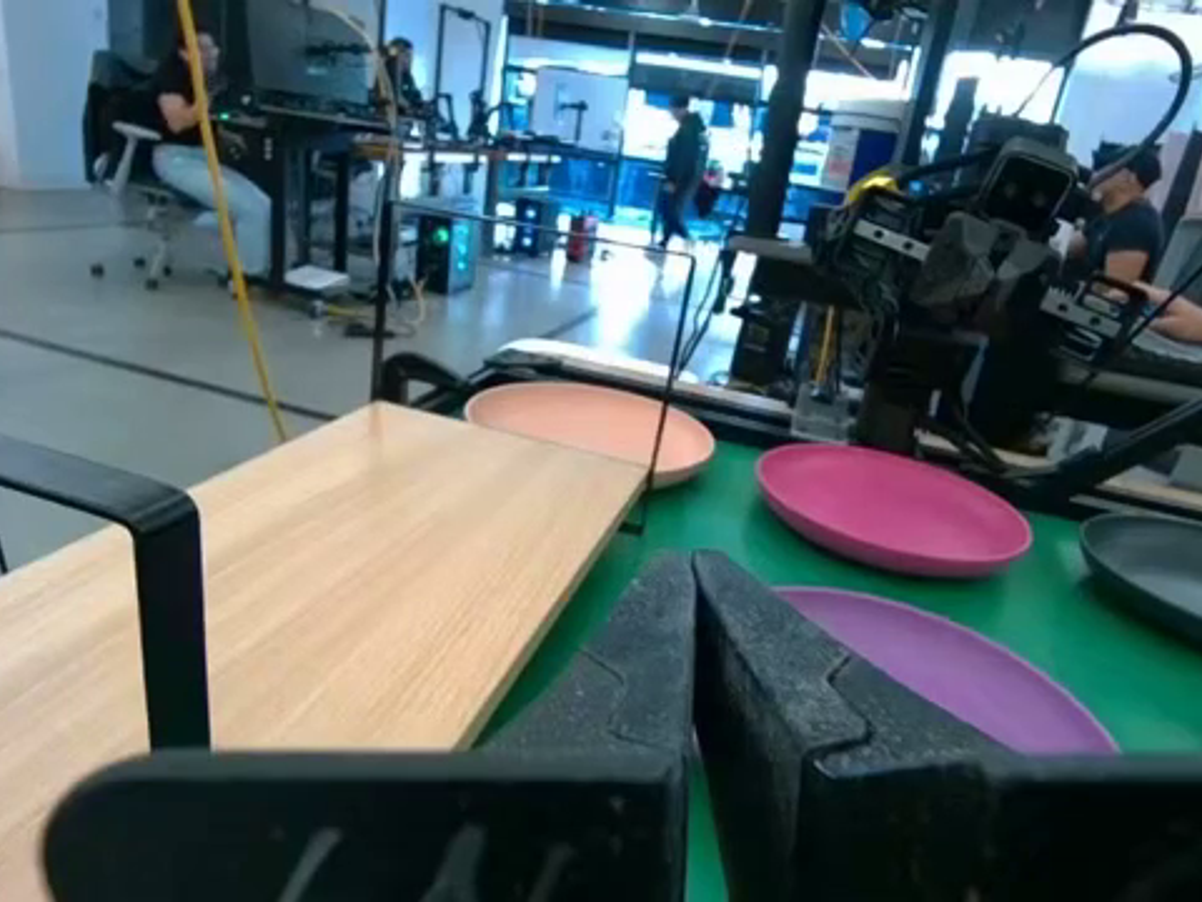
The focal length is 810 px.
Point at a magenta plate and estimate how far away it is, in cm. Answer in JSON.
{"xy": [885, 509], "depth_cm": 61.0}
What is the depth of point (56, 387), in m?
2.62
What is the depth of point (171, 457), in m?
2.28
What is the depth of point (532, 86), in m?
4.50
